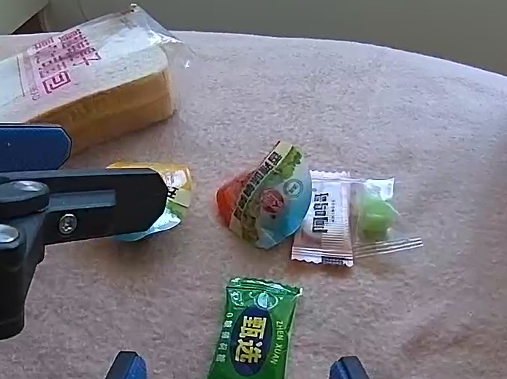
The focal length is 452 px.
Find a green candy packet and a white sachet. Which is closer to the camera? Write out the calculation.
Green candy packet: at (251, 346), depth ≈ 13.8 cm
White sachet: at (326, 221), depth ≈ 16.6 cm
Compare the depths: 13.8 < 16.6
Answer: green candy packet
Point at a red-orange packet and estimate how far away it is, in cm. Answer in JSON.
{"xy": [267, 201], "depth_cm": 15.9}
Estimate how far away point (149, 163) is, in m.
0.194
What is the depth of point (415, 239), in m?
0.165
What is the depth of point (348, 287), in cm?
15.4
